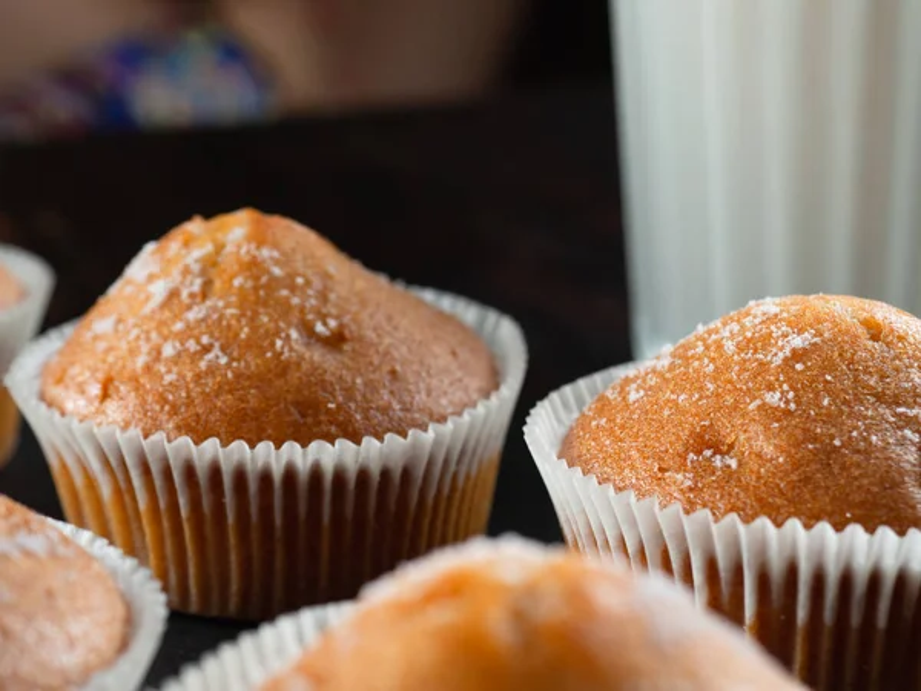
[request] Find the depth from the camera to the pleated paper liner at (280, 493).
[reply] about 292 millimetres
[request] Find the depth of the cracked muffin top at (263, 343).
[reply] about 297 millimetres
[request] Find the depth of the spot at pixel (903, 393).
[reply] about 266 millimetres
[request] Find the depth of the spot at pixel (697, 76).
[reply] about 338 millimetres
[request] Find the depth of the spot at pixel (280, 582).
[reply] about 300 millimetres
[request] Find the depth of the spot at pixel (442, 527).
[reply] about 308 millimetres
